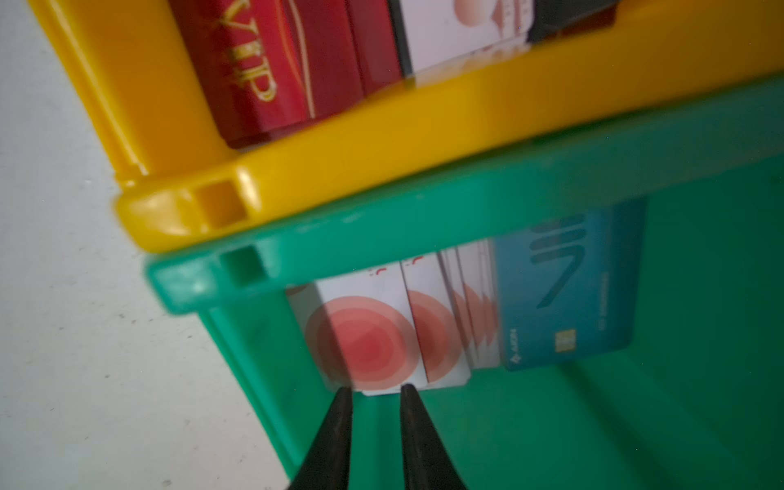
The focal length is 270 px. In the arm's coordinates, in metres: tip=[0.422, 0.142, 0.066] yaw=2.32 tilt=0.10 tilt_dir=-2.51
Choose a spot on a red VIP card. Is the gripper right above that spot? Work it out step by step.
Red VIP card: pixel (254, 72)
Going straight down, the gripper lands at: (373, 335)
Gap right in the picture ≈ -0.039 m
Gap up in the picture ≈ 0.098 m
Picture right, in the arm's axes = (cos(yaw), sin(yaw)) = (cos(2.32), sin(2.32)) = (-0.681, 0.732)
Picture up, in the arm's axes = (-sin(yaw), cos(yaw)) = (-0.732, -0.681)
Move = gap right · picture right + gap up · picture up = -0.039 · (-0.681, 0.732) + 0.098 · (-0.732, -0.681) = (-0.045, -0.095) m
Target = tip + move = (0.422, 0.142) + (-0.045, -0.095) = (0.377, 0.047) m
Length of the move = √((-0.045)² + (-0.095)²) = 0.105 m
Lined up (within 0.02 m)? 0.105 ≥ 0.02, so no
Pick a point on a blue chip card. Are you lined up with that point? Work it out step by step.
Blue chip card: pixel (569, 288)
Going straight down, the gripper lands at: (373, 335)
Gap right in the picture ≈ 0.080 m
Gap up in the picture ≈ 0.026 m
Picture right, in the arm's axes = (cos(yaw), sin(yaw)) = (cos(2.32), sin(2.32)) = (-0.681, 0.732)
Picture up, in the arm's axes = (-sin(yaw), cos(yaw)) = (-0.732, -0.681)
Move = gap right · picture right + gap up · picture up = 0.080 · (-0.681, 0.732) + 0.026 · (-0.732, -0.681) = (-0.074, 0.041) m
Target = tip + move = (0.422, 0.142) + (-0.074, 0.041) = (0.348, 0.183) m
Length of the move = √((-0.074)² + 0.041²) = 0.085 m
Lined up (within 0.02 m)? 0.085 ≥ 0.02, so no
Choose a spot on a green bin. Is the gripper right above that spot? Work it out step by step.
Green bin: pixel (424, 212)
Going straight down, the gripper lands at: (373, 335)
Gap right in the picture ≈ 0.008 m
Gap up in the picture ≈ 0.070 m
Picture right, in the arm's axes = (cos(yaw), sin(yaw)) = (cos(2.32), sin(2.32)) = (-0.681, 0.732)
Picture up, in the arm's axes = (-sin(yaw), cos(yaw)) = (-0.732, -0.681)
Move = gap right · picture right + gap up · picture up = 0.008 · (-0.681, 0.732) + 0.070 · (-0.732, -0.681) = (-0.057, -0.042) m
Target = tip + move = (0.422, 0.142) + (-0.057, -0.042) = (0.365, 0.100) m
Length of the move = √((-0.057)² + (-0.042)²) = 0.071 m
Lined up (within 0.02 m)? 0.071 ≥ 0.02, so no
